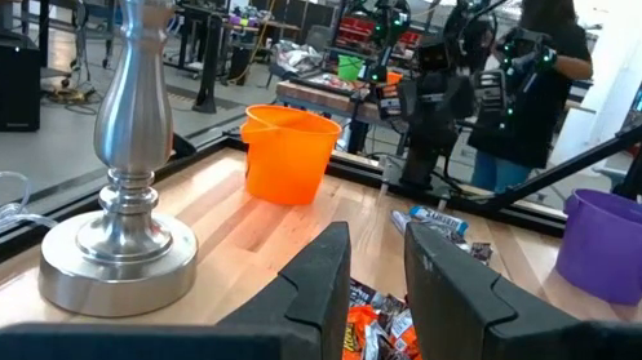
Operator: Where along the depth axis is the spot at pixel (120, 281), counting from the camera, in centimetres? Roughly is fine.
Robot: Its depth is about 34 centimetres.
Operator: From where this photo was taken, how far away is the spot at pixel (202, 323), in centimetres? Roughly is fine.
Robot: Somewhere near 36 centimetres.
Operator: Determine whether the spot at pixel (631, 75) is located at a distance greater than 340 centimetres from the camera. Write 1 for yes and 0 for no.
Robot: 1
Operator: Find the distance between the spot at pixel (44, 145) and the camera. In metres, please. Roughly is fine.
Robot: Somewhere near 3.06 metres.
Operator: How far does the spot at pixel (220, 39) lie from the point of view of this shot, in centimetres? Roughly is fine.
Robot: The spot at pixel (220, 39) sits about 494 centimetres away.
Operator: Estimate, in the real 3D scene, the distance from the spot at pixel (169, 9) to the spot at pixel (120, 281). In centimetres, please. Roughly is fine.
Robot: It comes to 22 centimetres.
